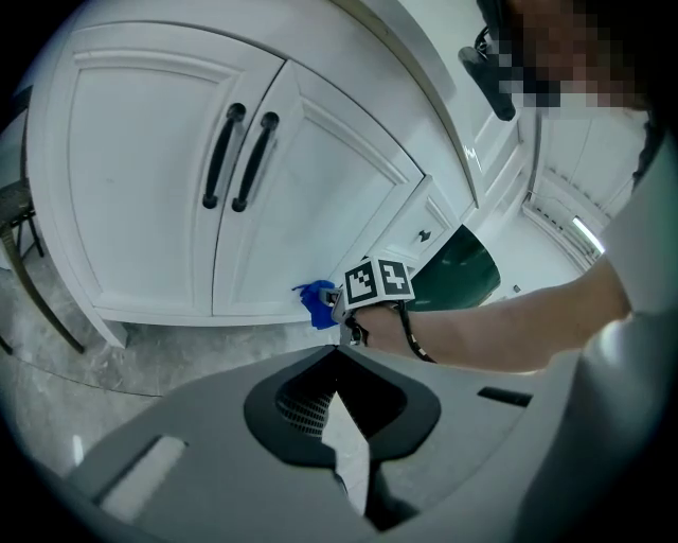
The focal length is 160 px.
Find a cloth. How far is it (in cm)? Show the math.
Location: (315, 304)
Opposite edges: (312, 283), (324, 329)
Apparent size = sqrt((324 - 312)**2 + (329 - 283)**2) = 48 px
True size ~ 10.8 cm
Distance from the camera = focal length * true size / apparent size = 160 * 10.8 / 48 = 36.0 cm
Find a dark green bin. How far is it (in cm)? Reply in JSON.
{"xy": [461, 266], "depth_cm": 74.1}
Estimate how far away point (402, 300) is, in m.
0.210
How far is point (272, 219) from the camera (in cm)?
22.3
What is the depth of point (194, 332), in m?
0.390
